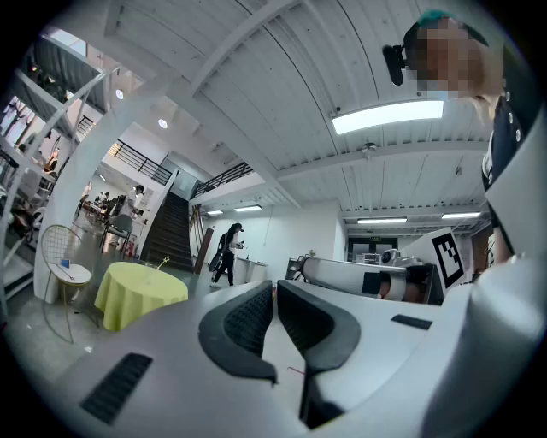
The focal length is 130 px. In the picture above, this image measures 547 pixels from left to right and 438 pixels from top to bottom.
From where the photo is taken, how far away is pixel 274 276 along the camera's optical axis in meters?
2.949

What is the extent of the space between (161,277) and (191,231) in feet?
13.738

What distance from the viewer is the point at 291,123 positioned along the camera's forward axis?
153.1cm

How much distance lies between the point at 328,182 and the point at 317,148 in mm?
870

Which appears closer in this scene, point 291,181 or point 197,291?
point 197,291

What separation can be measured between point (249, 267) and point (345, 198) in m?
3.009

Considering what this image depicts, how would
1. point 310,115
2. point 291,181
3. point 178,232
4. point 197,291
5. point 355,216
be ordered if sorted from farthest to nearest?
point 178,232, point 355,216, point 291,181, point 197,291, point 310,115

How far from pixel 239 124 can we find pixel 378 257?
5.444m

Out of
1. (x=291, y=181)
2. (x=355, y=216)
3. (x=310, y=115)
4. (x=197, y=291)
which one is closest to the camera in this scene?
(x=310, y=115)

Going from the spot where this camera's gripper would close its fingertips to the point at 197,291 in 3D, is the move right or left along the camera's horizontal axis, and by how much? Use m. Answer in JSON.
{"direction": "left", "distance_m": 1.440}

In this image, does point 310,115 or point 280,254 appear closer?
point 310,115

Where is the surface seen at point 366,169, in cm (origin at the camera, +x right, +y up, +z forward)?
(159.8, 84.1, 187.2)

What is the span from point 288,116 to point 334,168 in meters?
1.187

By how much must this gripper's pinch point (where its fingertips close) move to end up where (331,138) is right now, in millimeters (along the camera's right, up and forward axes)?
(811, 1195, 1463)

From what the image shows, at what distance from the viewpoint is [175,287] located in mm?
777

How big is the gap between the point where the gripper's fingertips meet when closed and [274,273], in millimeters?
3155

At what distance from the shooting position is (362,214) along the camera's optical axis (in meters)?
3.042

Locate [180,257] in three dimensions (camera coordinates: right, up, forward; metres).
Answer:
(-2.402, -1.024, 2.861)

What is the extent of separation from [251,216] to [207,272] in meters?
2.290

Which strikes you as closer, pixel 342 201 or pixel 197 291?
pixel 197 291

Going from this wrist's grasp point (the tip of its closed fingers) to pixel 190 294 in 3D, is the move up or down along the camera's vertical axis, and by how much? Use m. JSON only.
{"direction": "down", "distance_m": 1.236}

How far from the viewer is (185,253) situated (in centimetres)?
315.2

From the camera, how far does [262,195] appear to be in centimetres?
359.0

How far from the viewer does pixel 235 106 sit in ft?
4.616

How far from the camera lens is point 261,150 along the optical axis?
2.096 m

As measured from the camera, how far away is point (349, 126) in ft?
3.346

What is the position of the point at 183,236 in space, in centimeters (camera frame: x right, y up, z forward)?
(-291.3, -58.4, 367.3)
